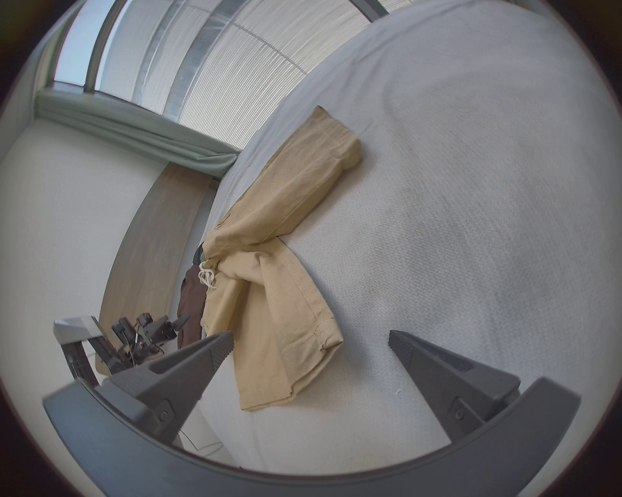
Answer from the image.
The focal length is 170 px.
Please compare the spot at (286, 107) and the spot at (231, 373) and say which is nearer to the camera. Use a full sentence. Looking at the spot at (286, 107) and the spot at (231, 373), what sits nearer the lens is the spot at (231, 373).
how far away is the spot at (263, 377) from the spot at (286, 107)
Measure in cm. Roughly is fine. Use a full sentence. The spot at (286, 107) and the spot at (263, 377) sit about 83 cm from each other.
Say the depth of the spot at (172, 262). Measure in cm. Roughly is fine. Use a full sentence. From where the picture was taken, the spot at (172, 262) is about 83 cm away.
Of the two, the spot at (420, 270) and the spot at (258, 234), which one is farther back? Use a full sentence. Of the two, the spot at (420, 270) and the spot at (258, 234), the farther is the spot at (258, 234).
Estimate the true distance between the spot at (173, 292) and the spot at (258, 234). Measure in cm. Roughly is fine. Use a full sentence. In the real scene, the spot at (173, 292) and the spot at (258, 234) are separated by 95 cm, point to point.
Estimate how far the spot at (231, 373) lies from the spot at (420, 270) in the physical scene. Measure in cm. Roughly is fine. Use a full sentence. A straight line from the spot at (420, 270) to the spot at (231, 373) would be 30 cm long.
